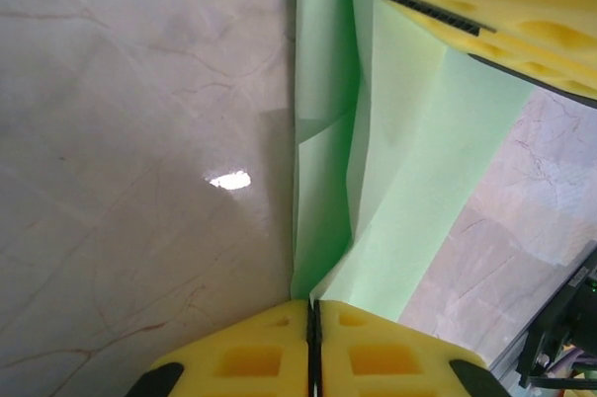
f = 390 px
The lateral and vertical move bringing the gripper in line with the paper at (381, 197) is two centimetres to the right and two centimetres up.
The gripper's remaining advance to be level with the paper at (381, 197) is two centimetres.
